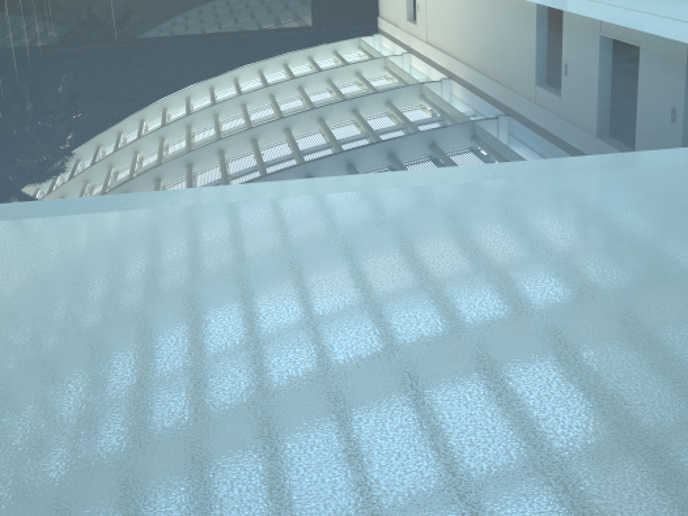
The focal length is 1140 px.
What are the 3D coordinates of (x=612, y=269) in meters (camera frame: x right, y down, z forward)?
(1.06, 0.05, 4.54)

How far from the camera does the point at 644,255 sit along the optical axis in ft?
15.4

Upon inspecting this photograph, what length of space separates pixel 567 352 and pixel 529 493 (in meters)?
0.97

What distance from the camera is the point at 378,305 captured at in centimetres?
428

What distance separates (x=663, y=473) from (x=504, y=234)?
2287 mm

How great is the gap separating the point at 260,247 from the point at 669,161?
256cm

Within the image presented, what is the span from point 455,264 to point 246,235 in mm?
1090

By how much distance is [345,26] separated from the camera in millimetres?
14467

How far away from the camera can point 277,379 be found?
3.63m

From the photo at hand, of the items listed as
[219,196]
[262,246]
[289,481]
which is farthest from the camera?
[219,196]

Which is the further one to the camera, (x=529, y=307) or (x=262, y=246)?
(x=262, y=246)

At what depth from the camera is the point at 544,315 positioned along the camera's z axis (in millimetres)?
4081

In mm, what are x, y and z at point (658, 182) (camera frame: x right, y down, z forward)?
(1582, -372, 5861)

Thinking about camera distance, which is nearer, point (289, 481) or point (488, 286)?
point (289, 481)

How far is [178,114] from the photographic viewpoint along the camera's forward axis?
29.3 feet

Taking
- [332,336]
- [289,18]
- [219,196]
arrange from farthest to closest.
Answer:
1. [289,18]
2. [219,196]
3. [332,336]

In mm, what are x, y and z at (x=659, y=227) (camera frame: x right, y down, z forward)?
(1381, -124, 5072)

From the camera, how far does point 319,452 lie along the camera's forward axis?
3115 mm

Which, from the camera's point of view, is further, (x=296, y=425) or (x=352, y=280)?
(x=352, y=280)

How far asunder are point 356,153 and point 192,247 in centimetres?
222

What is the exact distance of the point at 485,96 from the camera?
894cm

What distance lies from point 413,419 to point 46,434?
1085mm

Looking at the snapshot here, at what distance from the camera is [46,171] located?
23.4 ft
